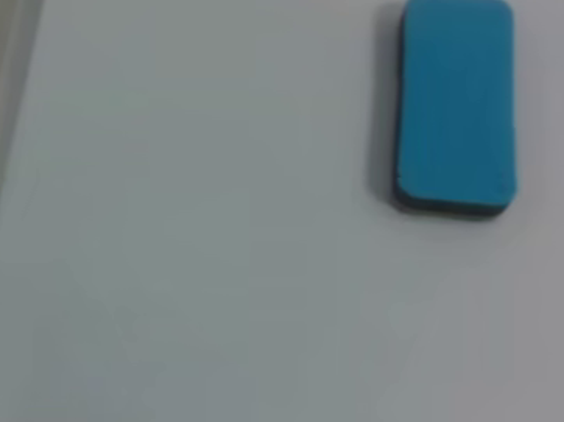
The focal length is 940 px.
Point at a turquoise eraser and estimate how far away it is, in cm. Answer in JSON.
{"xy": [455, 158], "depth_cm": 40.5}
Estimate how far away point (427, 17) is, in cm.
43.5
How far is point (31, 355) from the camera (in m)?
0.376
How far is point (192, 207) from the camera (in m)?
0.410
